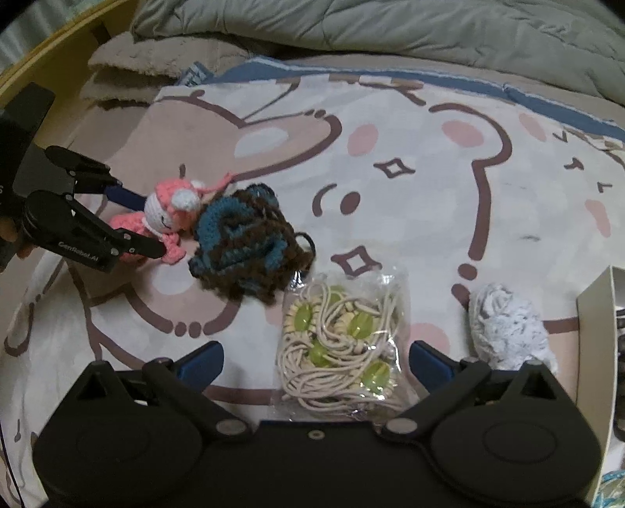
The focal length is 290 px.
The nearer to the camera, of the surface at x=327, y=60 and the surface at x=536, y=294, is the surface at x=536, y=294.
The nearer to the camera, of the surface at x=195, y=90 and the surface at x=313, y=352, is the surface at x=313, y=352.
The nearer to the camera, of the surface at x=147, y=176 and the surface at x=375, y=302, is the surface at x=375, y=302.
